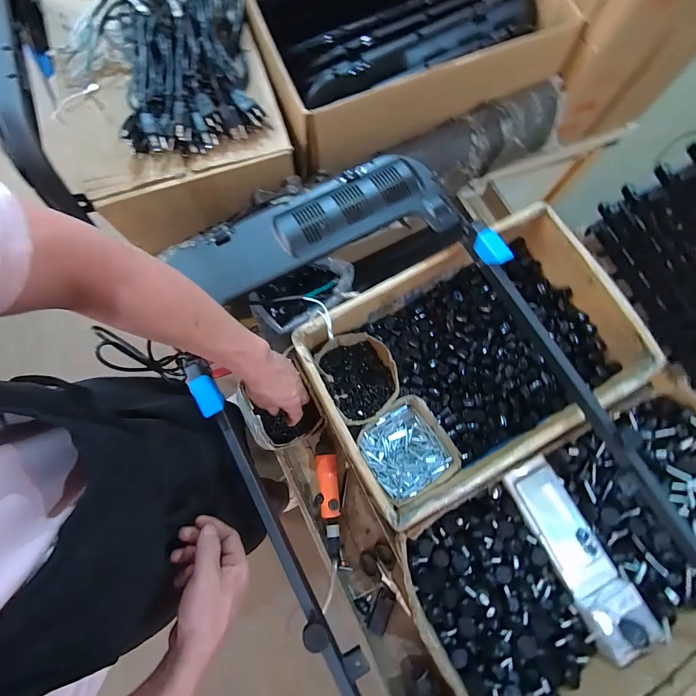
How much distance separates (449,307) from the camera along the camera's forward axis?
0.756 meters

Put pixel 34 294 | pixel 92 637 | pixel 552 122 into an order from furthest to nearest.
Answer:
pixel 552 122, pixel 34 294, pixel 92 637

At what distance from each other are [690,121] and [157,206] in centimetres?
204.0

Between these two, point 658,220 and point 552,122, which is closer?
point 552,122

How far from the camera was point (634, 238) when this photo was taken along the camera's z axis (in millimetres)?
1374

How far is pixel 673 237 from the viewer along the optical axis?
50.59 inches

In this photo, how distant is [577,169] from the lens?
1.030m

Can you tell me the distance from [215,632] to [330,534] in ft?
0.998

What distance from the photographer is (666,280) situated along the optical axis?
4.548 ft

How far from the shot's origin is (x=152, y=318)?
0.376 m

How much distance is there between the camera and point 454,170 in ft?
2.196

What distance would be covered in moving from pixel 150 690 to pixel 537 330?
65.5 centimetres

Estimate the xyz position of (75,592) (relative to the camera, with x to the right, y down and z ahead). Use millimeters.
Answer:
(-217, 194, 286)

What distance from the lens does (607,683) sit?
541 mm

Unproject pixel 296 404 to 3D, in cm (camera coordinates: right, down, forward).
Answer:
(-8.2, 9.0, 57.9)

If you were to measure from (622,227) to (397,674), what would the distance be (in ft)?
5.182

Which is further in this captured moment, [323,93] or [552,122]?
[552,122]

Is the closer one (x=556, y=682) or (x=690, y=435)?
(x=556, y=682)

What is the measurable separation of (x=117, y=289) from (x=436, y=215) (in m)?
0.487

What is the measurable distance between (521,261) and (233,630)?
1477 millimetres

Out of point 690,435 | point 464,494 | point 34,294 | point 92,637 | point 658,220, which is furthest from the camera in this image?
point 658,220

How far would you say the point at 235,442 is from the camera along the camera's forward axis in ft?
1.627

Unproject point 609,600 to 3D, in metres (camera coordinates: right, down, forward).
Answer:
(0.412, 0.397, 0.568)
